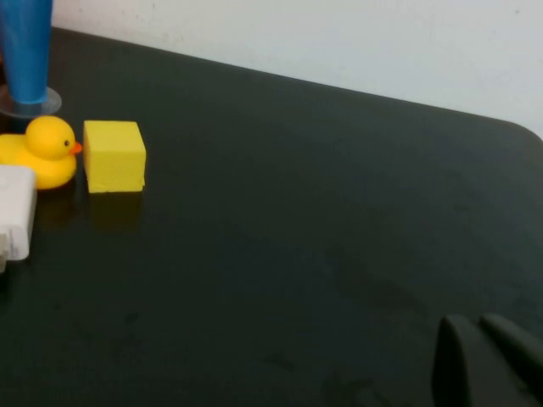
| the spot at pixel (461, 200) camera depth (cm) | 50 |
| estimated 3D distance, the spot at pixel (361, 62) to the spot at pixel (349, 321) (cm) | 37 |
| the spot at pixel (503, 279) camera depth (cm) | 42 |
